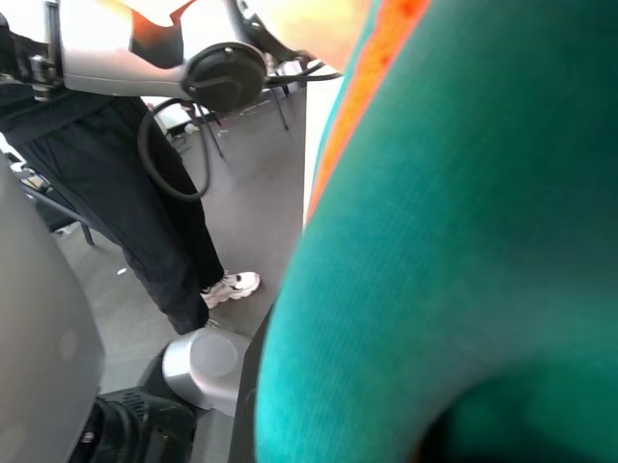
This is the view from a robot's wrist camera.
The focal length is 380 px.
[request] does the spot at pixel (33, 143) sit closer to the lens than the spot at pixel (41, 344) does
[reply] No.
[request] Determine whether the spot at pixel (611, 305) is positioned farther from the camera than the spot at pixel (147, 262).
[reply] No.
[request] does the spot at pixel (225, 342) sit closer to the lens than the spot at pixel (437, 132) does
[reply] No.
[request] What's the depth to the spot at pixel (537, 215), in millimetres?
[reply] About 47 millimeters.
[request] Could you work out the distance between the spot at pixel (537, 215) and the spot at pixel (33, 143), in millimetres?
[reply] About 945 millimeters.
